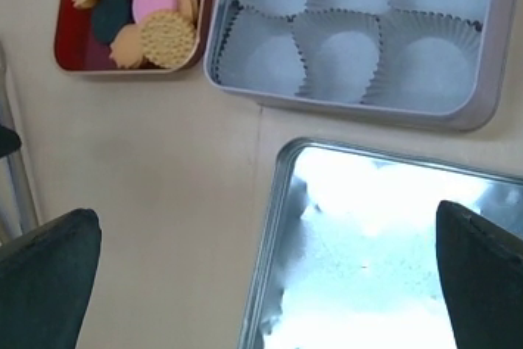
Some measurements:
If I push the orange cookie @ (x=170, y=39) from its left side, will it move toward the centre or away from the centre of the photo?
Toward the centre.
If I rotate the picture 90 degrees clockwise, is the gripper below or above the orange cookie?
Below.
